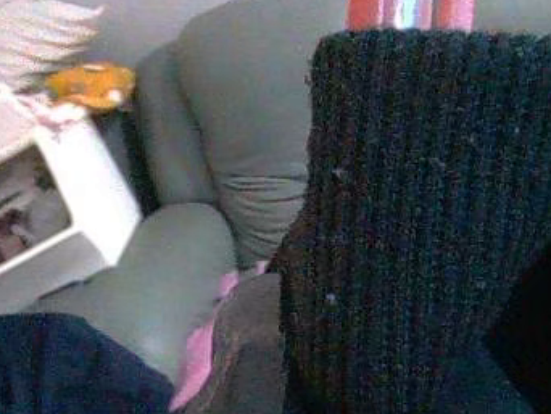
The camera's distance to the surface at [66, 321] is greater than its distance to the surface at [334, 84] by 83.2 centimeters.
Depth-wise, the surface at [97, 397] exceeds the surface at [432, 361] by 83.7 centimeters.
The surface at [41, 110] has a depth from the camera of 121.5 centimeters.
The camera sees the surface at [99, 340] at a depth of 90.0 centimeters.
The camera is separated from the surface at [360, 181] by 6.1 centimeters.
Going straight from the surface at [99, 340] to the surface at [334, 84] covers 89.6 centimeters.
